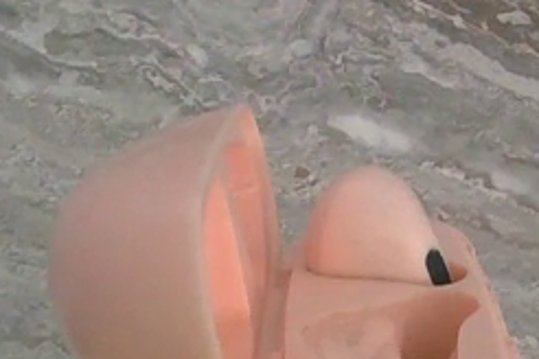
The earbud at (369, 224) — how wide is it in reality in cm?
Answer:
Close to 1.2 cm.
